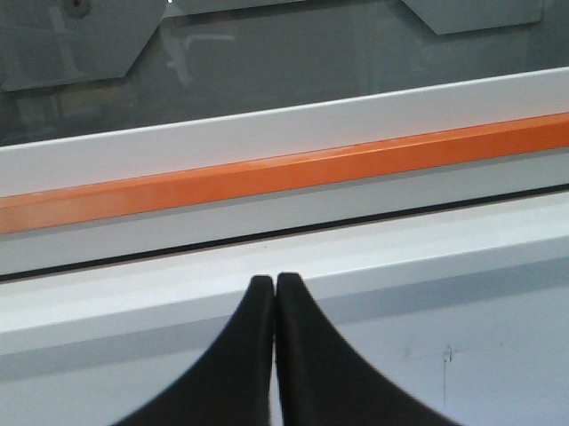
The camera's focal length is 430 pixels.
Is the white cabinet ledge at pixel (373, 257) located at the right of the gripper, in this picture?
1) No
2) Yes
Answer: 2
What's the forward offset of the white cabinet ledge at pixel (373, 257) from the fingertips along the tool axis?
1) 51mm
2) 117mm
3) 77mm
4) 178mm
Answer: 4
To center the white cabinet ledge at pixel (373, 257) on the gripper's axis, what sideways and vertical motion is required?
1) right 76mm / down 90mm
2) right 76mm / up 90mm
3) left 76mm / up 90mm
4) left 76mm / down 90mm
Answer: 1
